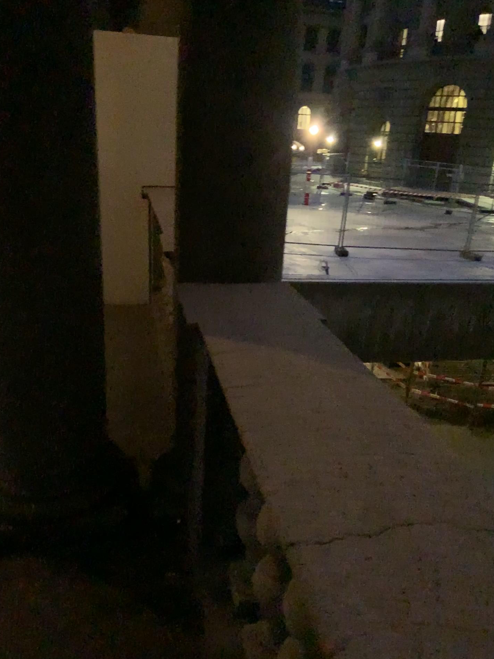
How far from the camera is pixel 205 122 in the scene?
177 centimetres

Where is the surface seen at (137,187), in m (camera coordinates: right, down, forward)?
(-0.87, -1.14, 4.42)

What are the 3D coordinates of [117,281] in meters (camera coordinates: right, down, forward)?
(-1.09, -0.40, 4.62)

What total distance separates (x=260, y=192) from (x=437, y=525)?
4.45 feet

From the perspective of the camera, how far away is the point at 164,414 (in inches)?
118

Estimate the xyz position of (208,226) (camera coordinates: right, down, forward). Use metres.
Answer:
(-0.13, -0.35, 1.88)

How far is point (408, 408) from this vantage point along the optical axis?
111cm

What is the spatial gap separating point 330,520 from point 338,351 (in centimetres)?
63

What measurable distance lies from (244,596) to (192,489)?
693 mm

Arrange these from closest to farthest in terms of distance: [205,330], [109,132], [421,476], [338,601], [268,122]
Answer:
[338,601] → [421,476] → [205,330] → [268,122] → [109,132]

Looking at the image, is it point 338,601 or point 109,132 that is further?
point 109,132

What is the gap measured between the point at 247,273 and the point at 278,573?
3.41ft

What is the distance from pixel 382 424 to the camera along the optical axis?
3.24 ft

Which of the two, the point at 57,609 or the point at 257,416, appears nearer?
the point at 257,416

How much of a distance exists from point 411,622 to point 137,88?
4332 millimetres

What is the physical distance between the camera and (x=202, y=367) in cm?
191

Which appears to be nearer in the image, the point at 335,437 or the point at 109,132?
the point at 335,437

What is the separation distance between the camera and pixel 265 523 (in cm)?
121

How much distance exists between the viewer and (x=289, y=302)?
169cm

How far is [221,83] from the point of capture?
5.62 feet

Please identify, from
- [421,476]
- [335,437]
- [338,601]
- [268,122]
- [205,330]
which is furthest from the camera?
[268,122]

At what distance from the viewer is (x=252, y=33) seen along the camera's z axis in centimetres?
167

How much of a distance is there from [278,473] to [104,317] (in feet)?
12.2
